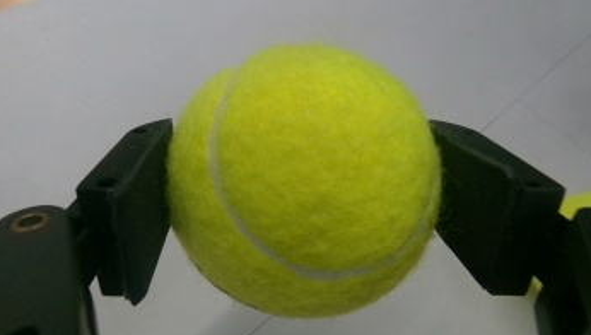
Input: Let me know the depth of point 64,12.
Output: approximately 26.9 cm
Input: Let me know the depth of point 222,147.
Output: approximately 8.0 cm
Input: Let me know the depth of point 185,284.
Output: approximately 18.1 cm
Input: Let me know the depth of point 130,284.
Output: approximately 7.9 cm
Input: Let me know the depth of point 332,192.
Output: approximately 7.5 cm
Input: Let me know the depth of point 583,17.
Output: approximately 35.6 cm
